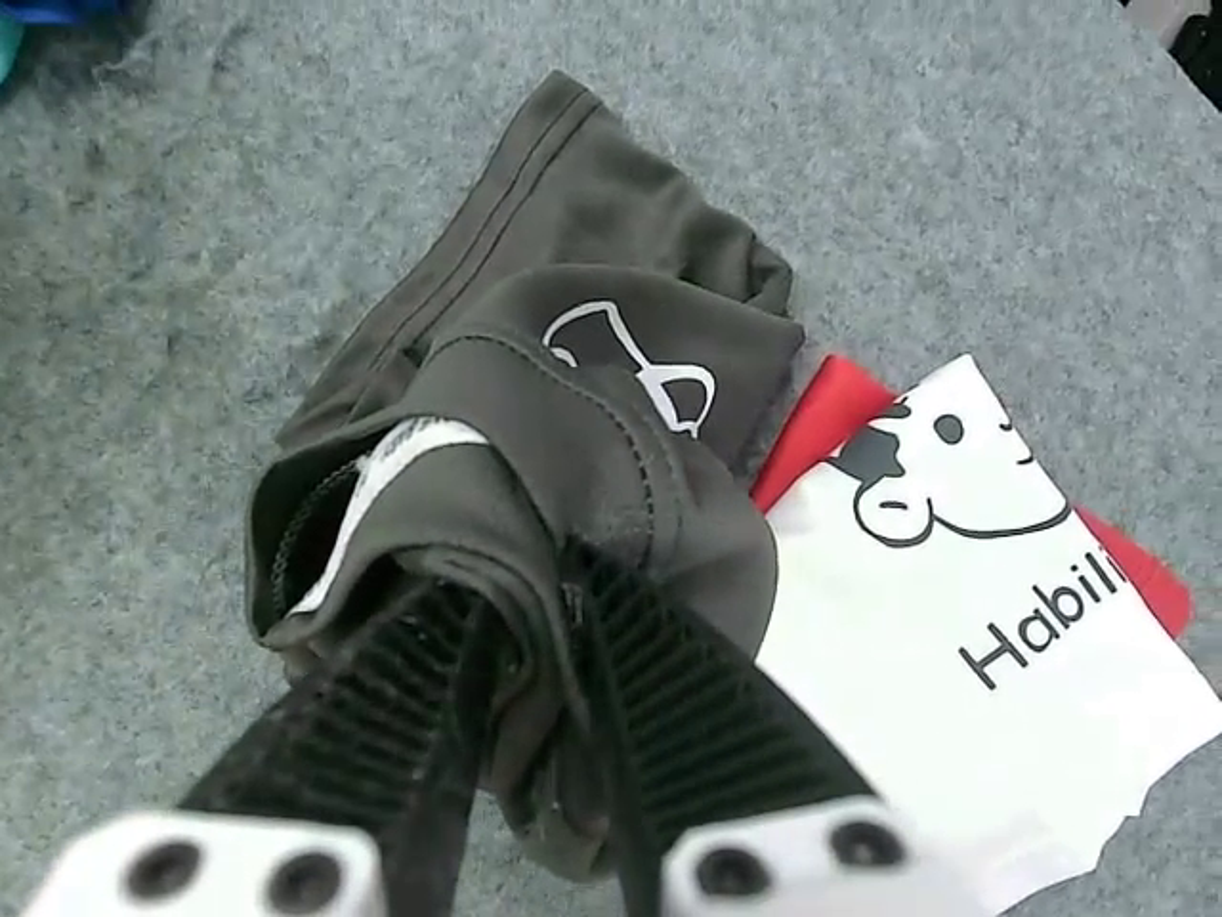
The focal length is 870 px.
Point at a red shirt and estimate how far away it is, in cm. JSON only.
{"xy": [823, 421], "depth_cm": 31.2}
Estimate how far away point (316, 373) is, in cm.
28.3
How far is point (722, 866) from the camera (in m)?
0.077
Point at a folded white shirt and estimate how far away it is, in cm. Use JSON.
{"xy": [974, 612], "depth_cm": 29.9}
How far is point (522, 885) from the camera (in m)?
0.298
